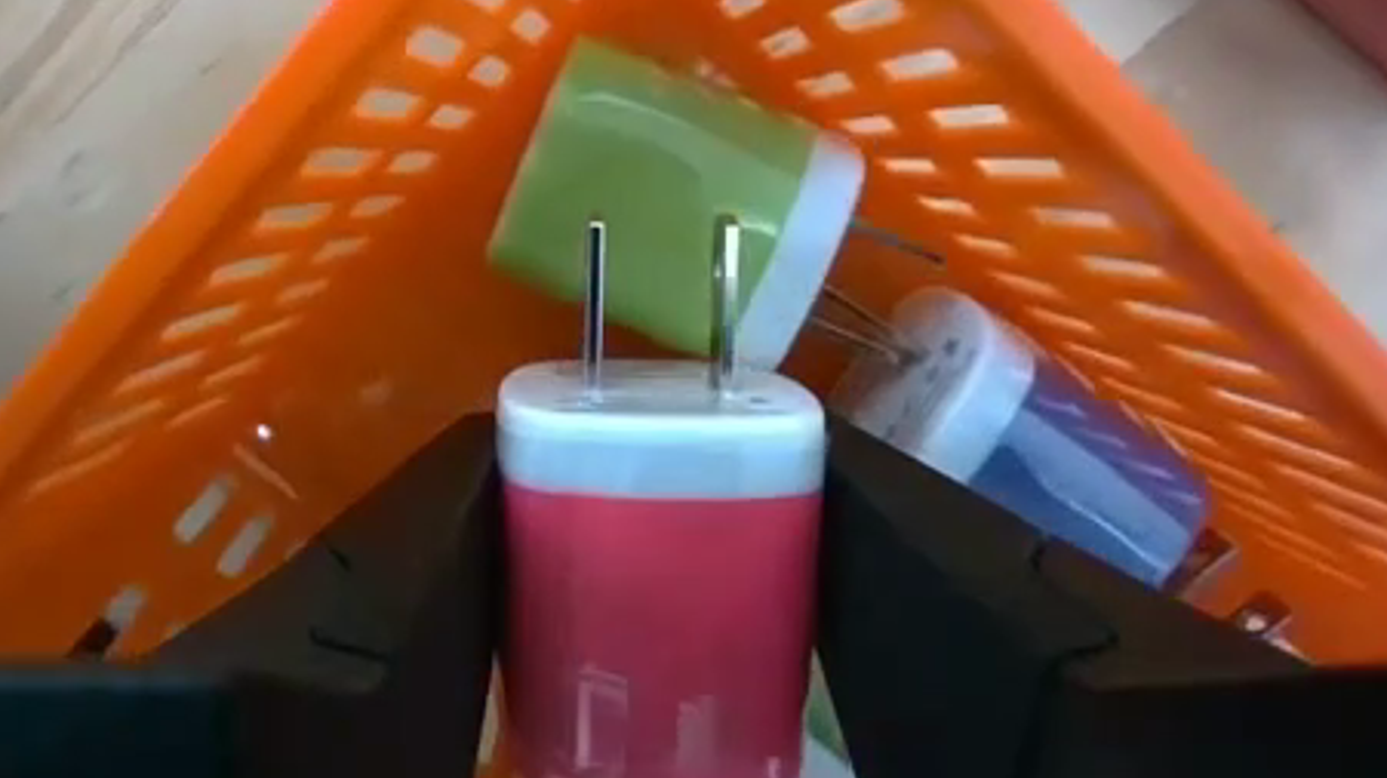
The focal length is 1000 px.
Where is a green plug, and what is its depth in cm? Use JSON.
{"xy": [662, 207], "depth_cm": 10.7}
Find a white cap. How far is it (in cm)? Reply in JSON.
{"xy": [662, 447], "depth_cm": 8.0}
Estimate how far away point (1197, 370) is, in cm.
10.3
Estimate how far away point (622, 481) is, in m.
0.080
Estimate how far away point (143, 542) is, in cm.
12.1
